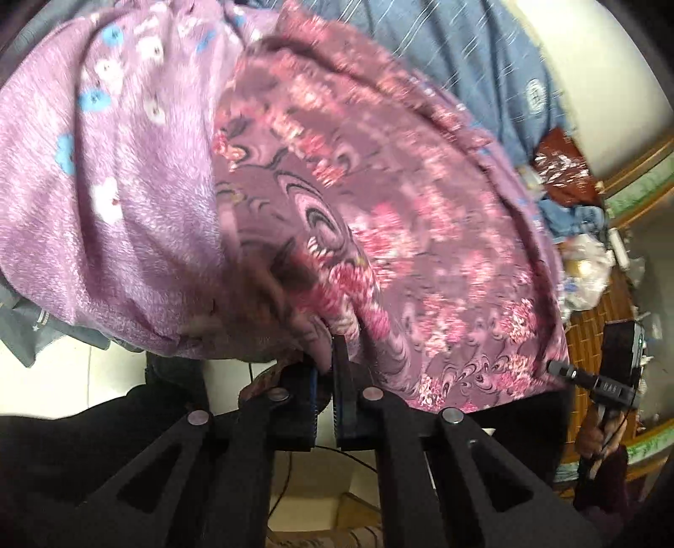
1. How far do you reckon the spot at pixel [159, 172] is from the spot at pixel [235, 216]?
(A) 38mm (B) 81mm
(A)
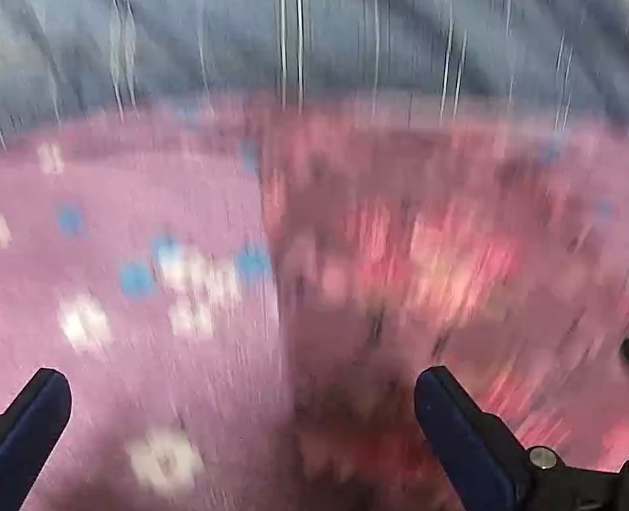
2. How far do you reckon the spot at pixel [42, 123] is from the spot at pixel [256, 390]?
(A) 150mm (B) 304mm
(B)
